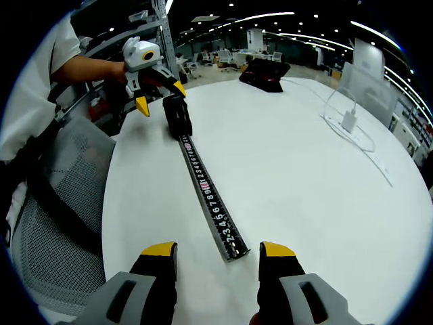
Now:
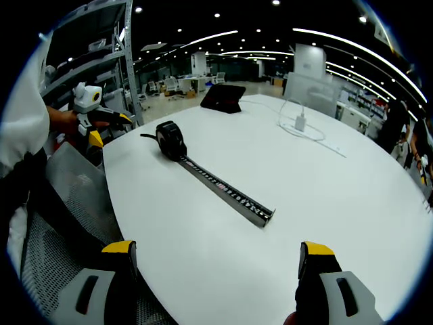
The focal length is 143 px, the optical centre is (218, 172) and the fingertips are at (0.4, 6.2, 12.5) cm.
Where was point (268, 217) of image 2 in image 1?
[239, 253]
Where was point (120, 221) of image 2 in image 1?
[105, 200]
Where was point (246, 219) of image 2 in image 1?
[214, 242]
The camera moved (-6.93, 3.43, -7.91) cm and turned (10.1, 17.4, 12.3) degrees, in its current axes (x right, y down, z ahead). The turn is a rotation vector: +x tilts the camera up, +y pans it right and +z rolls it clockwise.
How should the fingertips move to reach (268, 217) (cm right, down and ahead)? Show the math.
Same point in image 1: (239, 253)
Lens distortion: significant, but it mostly cancels in the depth
With the camera's turn undone = (239, 253) rotated by (-10.1, -17.4, -12.3) degrees = (217, 286)
Disparity in y = 286 - 217 = 69 px
Pixels from centre = 286 - 172 = 114 px
Depth = (focal length * move down - pixels from centre * move ahead) / disparity = (143 * 3.43 - 114 * (-7.91)) / 69 = (490.49 - (-901.74)) / 69 = 1392.23 / 69 = 20.2 cm
Right of the camera: about 7.5 cm
Down from the camera: about 6.8 cm
Offset = (right, down, depth) - fingertips = (7.5, 6.8, 20.2) - (0.4, 6.2, 12.5) = (7.1, 0.6, 7.7) cm
Between the fingers? no
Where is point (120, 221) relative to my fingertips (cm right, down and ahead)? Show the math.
Same point in image 1: (105, 200)
Lens distortion: too large to triangulate
Depth: about 19.6 cm
Right of the camera: about -17.2 cm
Down from the camera: about 8.7 cm
Offset = (right, down, depth) - fingertips = (-17.2, 8.7, 19.6) - (0.4, 6.2, 12.5) = (-17.6, 2.5, 7.1) cm
Between the fingers? no
